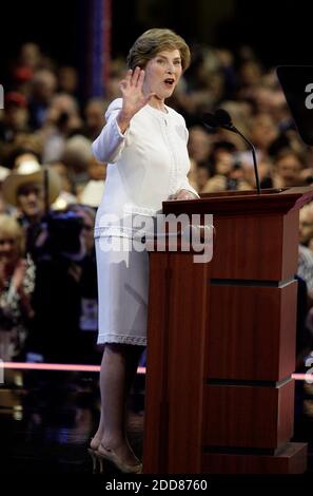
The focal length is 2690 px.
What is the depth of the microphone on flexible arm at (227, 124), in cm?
998.3
